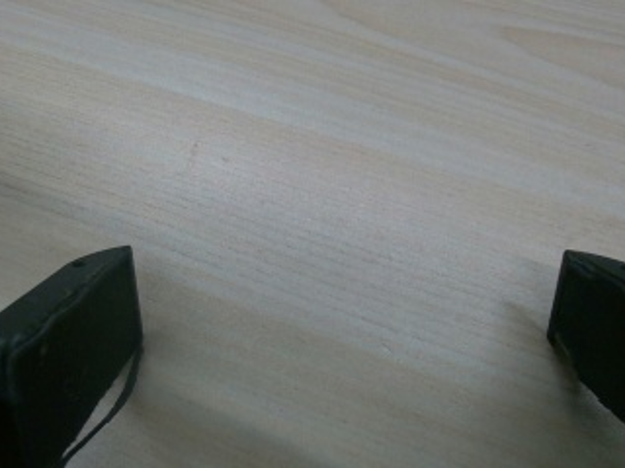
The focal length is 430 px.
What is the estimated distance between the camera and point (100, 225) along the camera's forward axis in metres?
0.111

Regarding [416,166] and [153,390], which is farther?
[416,166]

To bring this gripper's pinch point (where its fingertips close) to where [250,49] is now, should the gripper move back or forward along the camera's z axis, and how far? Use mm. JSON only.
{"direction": "forward", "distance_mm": 29}

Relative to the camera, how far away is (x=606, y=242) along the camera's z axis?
0.369 feet

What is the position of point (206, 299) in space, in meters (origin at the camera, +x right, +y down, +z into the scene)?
(-0.026, 0.016, 0.103)

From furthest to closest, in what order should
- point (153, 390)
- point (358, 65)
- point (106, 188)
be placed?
point (358, 65)
point (106, 188)
point (153, 390)

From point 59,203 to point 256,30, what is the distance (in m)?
0.086

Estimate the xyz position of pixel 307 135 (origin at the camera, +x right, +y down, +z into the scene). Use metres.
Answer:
(-0.002, -0.029, 0.126)

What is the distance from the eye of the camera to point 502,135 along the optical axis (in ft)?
0.417

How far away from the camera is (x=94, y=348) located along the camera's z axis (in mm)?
69

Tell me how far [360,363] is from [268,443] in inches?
1.03

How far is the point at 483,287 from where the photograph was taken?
10.6cm

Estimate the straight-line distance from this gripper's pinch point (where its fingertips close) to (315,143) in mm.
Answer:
38

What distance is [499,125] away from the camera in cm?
12.9

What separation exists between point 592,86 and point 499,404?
0.348 feet

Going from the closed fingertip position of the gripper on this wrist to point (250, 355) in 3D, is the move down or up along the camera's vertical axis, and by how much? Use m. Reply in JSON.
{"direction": "down", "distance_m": 0.020}

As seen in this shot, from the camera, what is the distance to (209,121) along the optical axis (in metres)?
0.128

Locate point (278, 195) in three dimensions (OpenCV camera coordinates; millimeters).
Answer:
(-9, -10, 117)

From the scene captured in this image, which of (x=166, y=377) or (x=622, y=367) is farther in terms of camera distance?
(x=166, y=377)

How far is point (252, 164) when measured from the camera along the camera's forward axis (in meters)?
0.121

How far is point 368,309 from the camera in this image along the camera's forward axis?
10.3 cm

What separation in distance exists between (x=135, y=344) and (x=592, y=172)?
130 millimetres

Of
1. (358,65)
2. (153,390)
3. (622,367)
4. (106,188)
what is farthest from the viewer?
(358,65)

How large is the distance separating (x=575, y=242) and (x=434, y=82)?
0.208 feet

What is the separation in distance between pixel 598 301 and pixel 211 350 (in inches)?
3.10

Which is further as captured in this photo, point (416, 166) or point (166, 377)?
point (416, 166)

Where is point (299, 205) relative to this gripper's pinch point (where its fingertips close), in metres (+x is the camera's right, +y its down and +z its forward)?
(-0.010, -0.016, 0.003)
